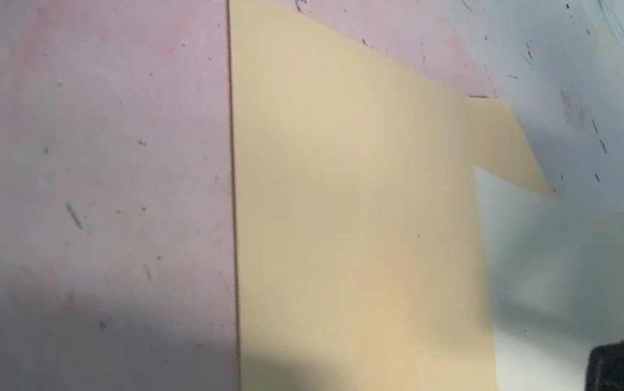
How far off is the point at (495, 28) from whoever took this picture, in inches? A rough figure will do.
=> Looks like 10 in.
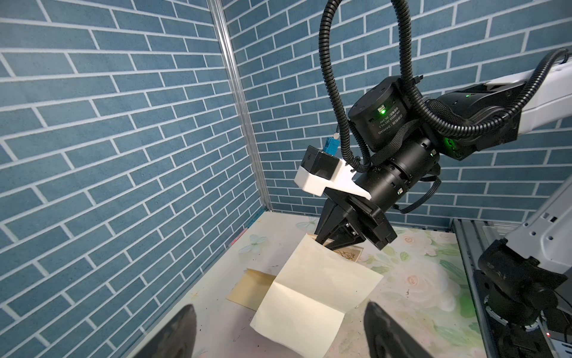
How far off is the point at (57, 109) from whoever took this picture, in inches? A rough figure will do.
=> Looks like 16 in.
